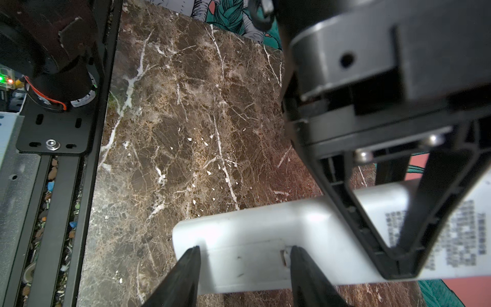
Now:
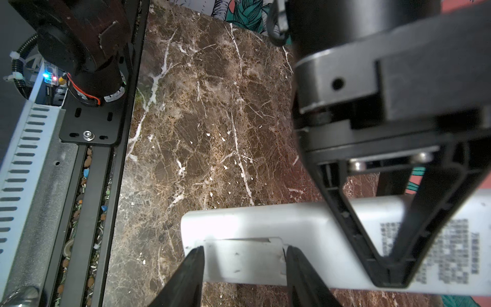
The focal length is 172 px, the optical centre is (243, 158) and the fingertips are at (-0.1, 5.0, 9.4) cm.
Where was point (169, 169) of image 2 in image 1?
[147, 178]
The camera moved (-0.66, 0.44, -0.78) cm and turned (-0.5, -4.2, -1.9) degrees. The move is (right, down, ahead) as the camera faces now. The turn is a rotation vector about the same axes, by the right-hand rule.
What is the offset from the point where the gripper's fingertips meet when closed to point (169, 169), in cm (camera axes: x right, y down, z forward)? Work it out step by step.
Same point in image 1: (147, 178)
Lens distortion: small
Without the rotation = (147, 178) rotated by (0.5, 4.2, 1.9) degrees = (162, 173)
Disparity in x = 162 - 169 = -7 px, too small to triangulate
Depth ~ 29.1 cm
Right of the camera ~ -12.5 cm
Down from the camera ~ 1.7 cm
From the fingertips = (right, down, depth) - fingertips = (-12.5, 1.7, 29.1) - (-0.1, 5.0, 9.4) = (-12.4, -3.3, 19.7) cm
If I closed now, would that point be between the fingertips? no
